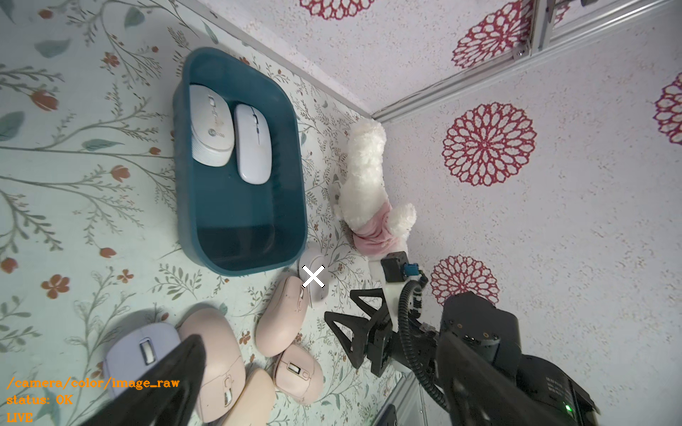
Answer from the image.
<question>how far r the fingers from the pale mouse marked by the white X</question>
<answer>31.5 cm.</answer>
